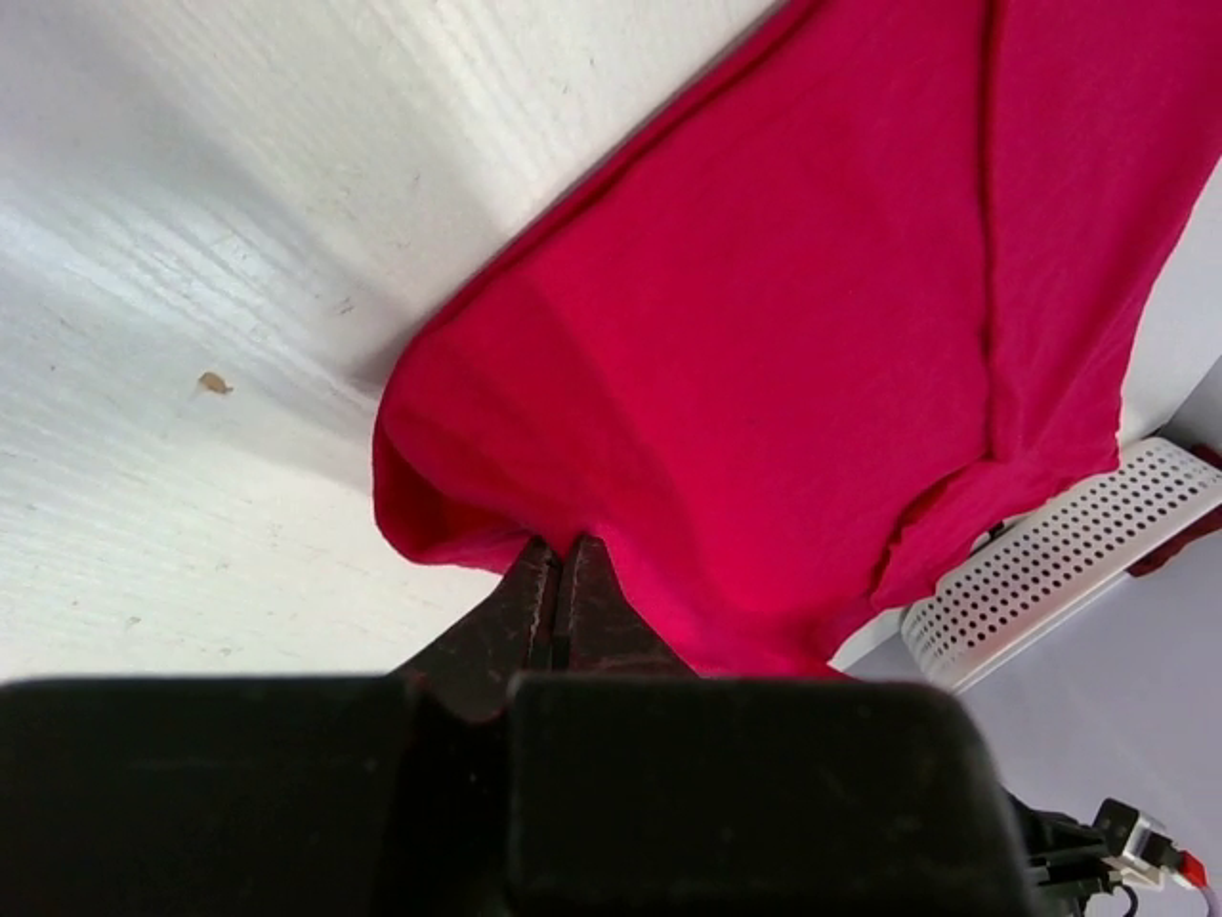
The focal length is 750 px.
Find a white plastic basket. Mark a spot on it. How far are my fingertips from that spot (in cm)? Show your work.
Where the fingertips would meet: at (569, 550), depth ~ 14.9 cm
White plastic basket: at (1072, 549), depth ~ 68.0 cm
Forward = object depth - fingertip depth = 68.0 - 14.9 = 53.1 cm
Right of the fingertips ~ 44.1 cm
Down from the fingertips ~ 6.0 cm
Straight-line distance = sqrt(forward**2 + right**2 + down**2) = sqrt(53.1**2 + 44.1**2 + 6.0**2) = 69.3 cm
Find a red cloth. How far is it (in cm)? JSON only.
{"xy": [816, 335], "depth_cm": 25.0}
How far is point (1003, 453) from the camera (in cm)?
44.5
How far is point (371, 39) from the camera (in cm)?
11.5
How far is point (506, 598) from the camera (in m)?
0.106
